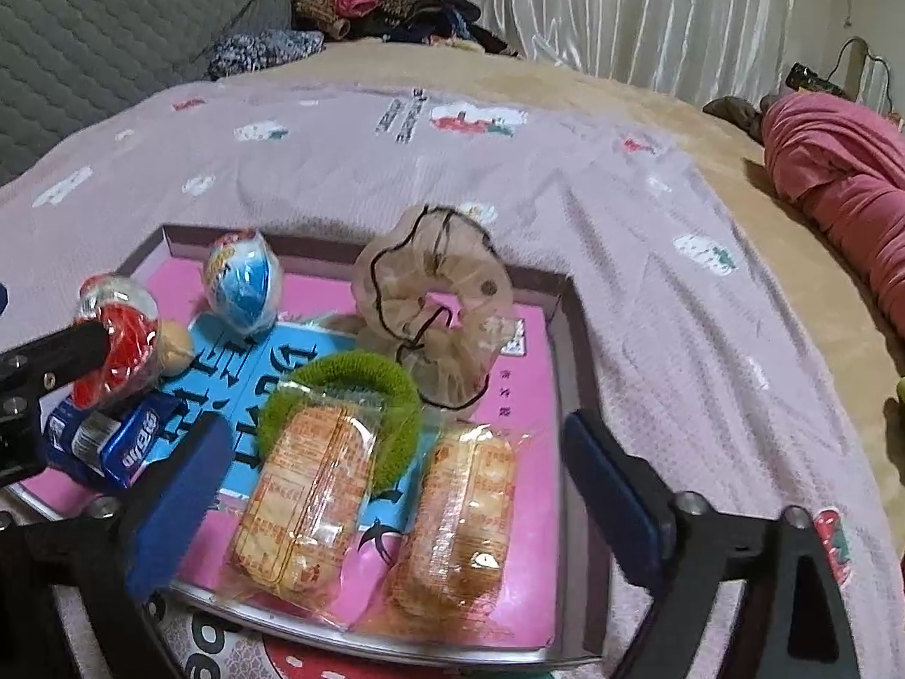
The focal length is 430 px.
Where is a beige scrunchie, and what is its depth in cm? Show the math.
Pixel: (433, 295)
Endpoints: (370, 242), (500, 354)
Apparent size = √((500 - 370)² + (354 - 242)²) = 172 px
Real size ≈ 9.2 cm
Distance from the camera = focal length × real size / apparent size = 430 × 9.2 / 172 = 23.0 cm
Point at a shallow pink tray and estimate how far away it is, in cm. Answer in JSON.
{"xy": [569, 365], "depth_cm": 23.4}
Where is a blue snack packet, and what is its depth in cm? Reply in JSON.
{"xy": [125, 439], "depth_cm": 17.0}
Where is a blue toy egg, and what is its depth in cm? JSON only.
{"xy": [244, 281], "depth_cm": 22.7}
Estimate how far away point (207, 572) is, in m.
0.14
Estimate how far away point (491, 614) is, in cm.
13.8
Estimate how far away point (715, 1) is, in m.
1.56
